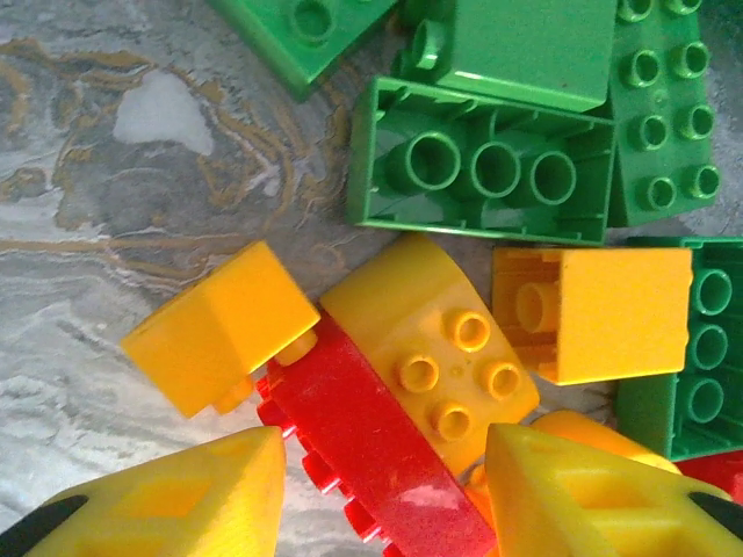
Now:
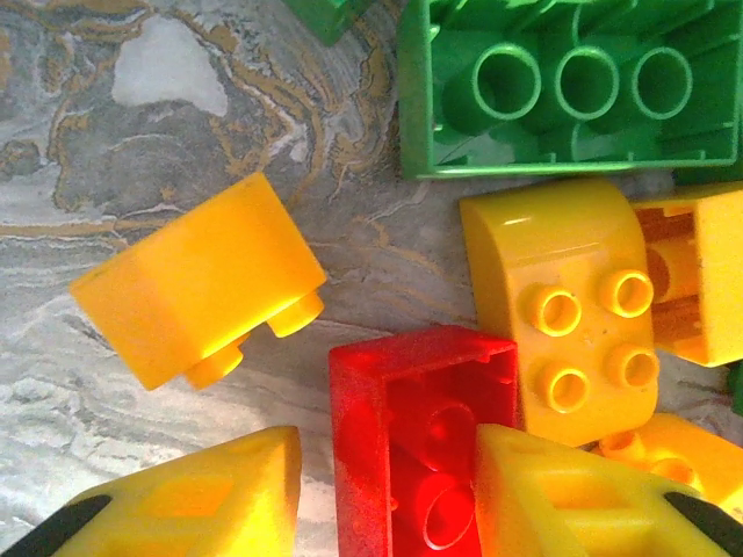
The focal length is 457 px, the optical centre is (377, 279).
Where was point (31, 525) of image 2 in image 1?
[12, 513]
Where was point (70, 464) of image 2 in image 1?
[53, 454]
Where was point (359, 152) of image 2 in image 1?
[322, 190]
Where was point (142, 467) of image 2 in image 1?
[119, 458]
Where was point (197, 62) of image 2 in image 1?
[189, 110]
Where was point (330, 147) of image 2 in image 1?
[298, 185]
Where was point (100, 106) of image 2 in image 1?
[102, 142]
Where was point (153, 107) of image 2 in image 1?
[148, 145]
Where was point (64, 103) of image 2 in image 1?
[71, 138]
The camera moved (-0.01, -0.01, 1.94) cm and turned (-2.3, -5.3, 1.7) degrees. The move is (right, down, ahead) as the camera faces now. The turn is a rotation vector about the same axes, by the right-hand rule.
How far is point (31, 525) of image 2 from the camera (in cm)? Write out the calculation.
Match in image 1: (12, 513)
Lens distortion: small
Corrected for the turn = (12, 513) rotated by (2.3, 5.3, -1.7) degrees = (89, 486)
Disparity in x = 89 - 31 = 58 px
Pixels from centre = 89 - 377 = -288 px
Depth = (focal length · move right - pixels from centre · move ahead) / disparity = (457 · (-0.01) - (-288) · 1.94) / 58 = (-4.57 - (-558.72)) / 58 = 554.15 / 58 = 9.6 cm
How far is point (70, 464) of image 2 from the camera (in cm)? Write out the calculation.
Match in image 1: (53, 454)
Lens distortion: small
Corrected for the turn = (53, 454) rotated by (2.3, 5.3, -1.7) degrees = (121, 432)
Disparity in x = 121 - 70 = 51 px
Pixels from centre = 121 - 377 = -256 px
Depth = (focal length · move right - pixels from centre · move ahead) / disparity = (457 · (-0.01) - (-256) · 1.94) / 51 = (-4.57 - (-496.64)) / 51 = 492.07 / 51 = 9.6 cm
